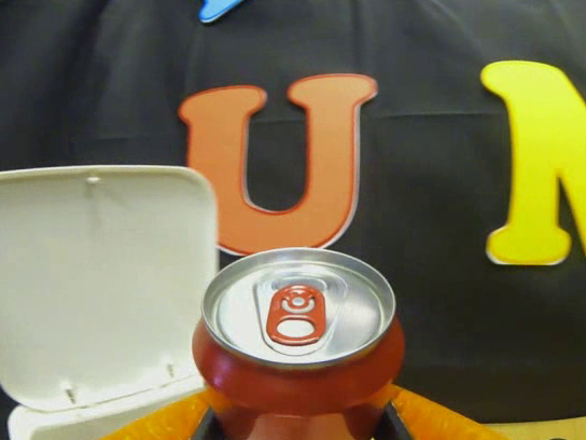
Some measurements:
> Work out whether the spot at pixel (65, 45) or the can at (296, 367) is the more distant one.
spot at pixel (65, 45)
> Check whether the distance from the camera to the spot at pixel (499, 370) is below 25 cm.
no
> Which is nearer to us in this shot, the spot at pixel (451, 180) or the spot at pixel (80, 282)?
spot at pixel (80, 282)
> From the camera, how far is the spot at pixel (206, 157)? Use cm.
54.1
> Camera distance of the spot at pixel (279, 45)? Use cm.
49.9
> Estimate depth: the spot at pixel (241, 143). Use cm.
52.0
